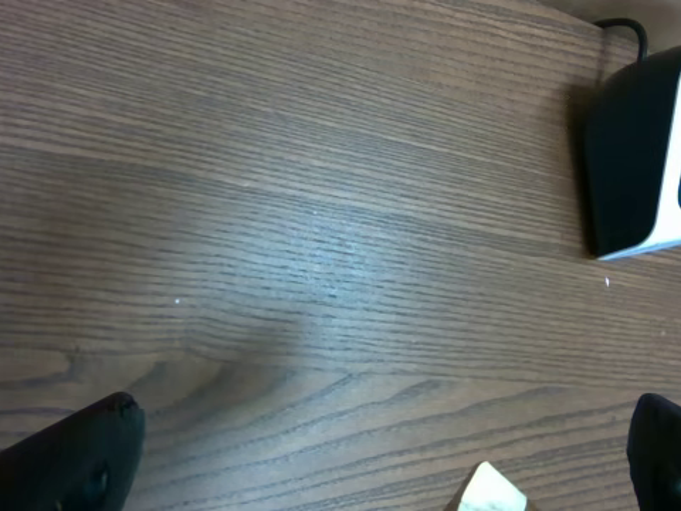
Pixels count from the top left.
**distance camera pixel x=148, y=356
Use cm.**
about 22.1 cm

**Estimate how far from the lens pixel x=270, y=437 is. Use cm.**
about 23.4 cm

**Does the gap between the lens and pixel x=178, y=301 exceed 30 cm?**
no

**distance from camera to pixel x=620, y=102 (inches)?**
about 10.1 in

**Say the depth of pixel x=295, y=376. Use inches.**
about 9.4 in

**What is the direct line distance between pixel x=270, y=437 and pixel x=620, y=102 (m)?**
about 0.270 m

